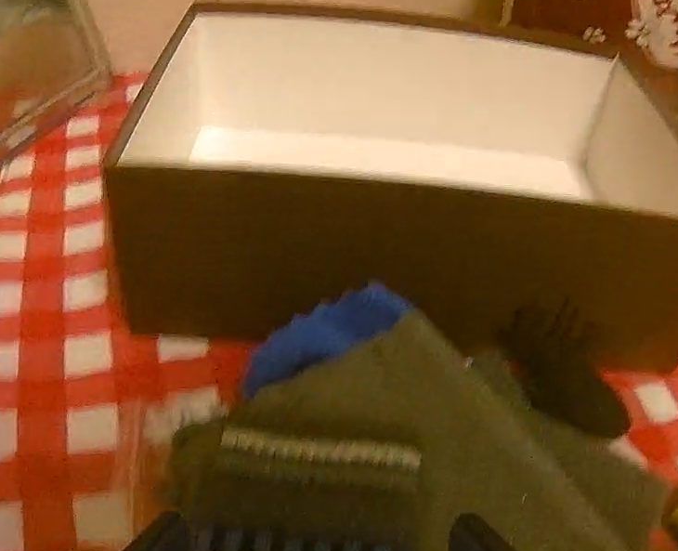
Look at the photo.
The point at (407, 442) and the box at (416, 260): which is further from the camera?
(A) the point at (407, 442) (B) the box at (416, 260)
(B)
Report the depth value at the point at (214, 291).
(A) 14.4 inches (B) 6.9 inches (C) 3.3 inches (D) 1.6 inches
(A)
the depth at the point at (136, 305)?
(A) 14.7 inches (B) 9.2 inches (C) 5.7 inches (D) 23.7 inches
(A)
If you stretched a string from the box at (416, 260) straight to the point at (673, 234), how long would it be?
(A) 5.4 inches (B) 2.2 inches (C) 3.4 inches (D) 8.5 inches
(A)
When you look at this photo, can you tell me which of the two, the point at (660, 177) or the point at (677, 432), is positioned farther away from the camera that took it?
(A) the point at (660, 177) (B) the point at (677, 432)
(A)
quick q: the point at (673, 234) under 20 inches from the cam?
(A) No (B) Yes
(B)
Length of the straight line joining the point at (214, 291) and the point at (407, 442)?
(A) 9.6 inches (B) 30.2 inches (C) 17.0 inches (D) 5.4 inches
(D)
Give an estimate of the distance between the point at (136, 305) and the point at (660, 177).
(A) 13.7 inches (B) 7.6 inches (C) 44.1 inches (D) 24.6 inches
(A)
